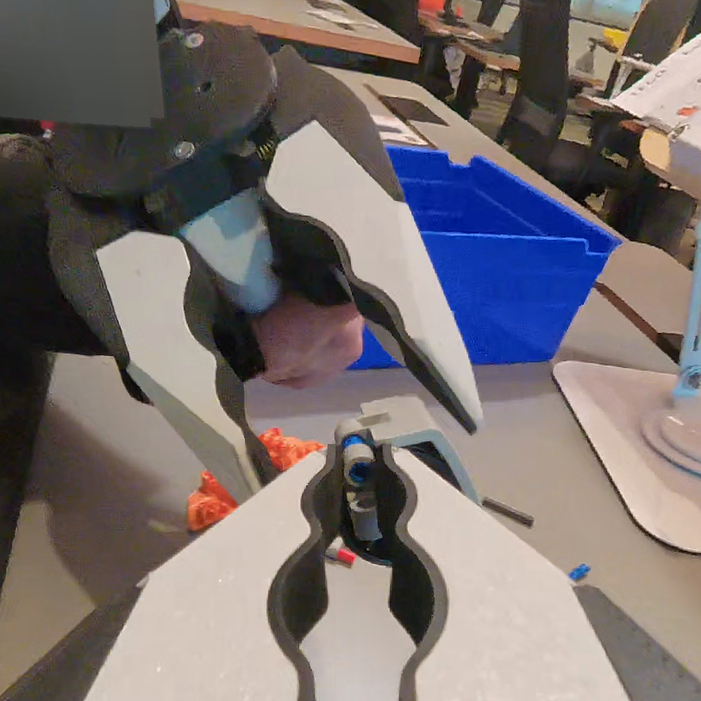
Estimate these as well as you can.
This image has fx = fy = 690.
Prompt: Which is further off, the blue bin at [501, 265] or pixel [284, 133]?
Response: blue bin at [501, 265]

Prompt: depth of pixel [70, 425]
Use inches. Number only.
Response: 15.4

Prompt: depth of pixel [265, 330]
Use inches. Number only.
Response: 10.2

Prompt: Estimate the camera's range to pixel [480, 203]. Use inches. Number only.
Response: 26.9

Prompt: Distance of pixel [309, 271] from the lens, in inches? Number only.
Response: 9.4

